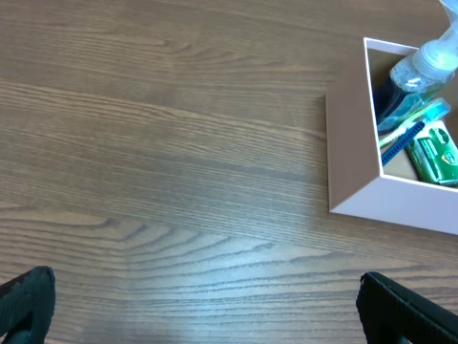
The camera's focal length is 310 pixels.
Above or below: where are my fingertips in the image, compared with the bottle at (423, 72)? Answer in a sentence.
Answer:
In the image, the fingertips are below the bottle at (423, 72).
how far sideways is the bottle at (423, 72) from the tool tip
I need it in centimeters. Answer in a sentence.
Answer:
The lateral offset of the bottle at (423, 72) from the gripper fingertips is 23 centimeters right.
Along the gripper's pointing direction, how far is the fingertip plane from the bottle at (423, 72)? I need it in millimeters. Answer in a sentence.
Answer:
The remaining forward travel before the fingers are even with the bottle at (423, 72) is 276 millimeters.
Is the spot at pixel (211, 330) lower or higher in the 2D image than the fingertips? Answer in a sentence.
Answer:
In the 2D image, the spot at pixel (211, 330) appears lower than the fingertips.
